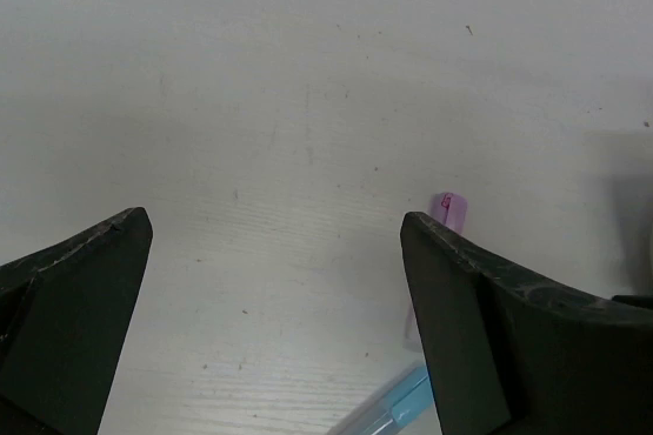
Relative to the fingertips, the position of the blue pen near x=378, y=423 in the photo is lower.
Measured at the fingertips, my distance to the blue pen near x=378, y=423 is 9.3 in.
